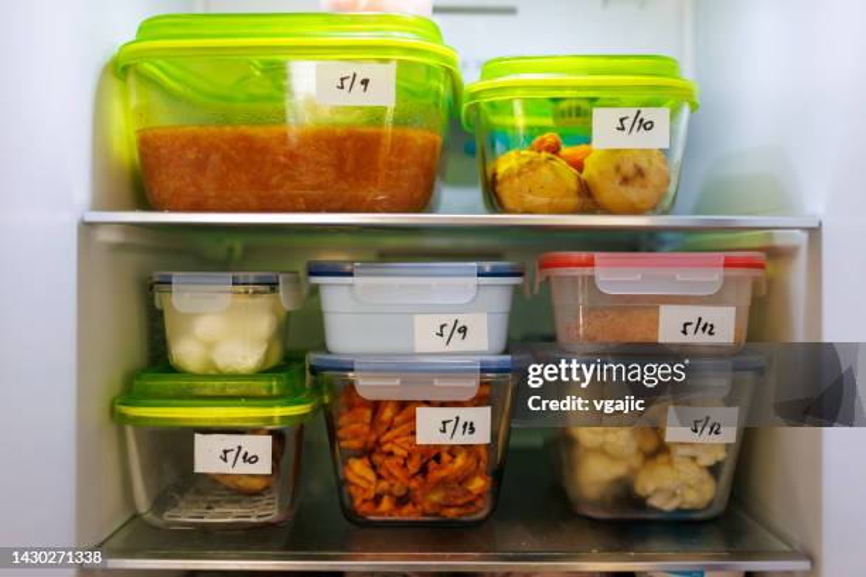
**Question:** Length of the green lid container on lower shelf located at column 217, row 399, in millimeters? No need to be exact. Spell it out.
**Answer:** one hundred forty-five millimetres

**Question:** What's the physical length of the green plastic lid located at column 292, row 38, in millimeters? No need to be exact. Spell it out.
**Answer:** two hundred twenty-nine millimetres

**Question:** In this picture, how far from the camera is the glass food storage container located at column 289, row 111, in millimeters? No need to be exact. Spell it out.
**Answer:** eight hundred fifteen millimetres

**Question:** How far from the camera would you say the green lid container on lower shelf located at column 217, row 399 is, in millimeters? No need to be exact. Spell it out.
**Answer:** eight hundred thirty-four millimetres

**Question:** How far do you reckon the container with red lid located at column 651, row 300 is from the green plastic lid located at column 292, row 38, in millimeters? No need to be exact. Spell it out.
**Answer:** three hundred eight millimetres

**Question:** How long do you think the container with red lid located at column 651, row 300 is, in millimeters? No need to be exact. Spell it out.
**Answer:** one hundred forty-seven millimetres

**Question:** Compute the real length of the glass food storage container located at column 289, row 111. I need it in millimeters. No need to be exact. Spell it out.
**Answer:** two hundred twenty-five millimetres

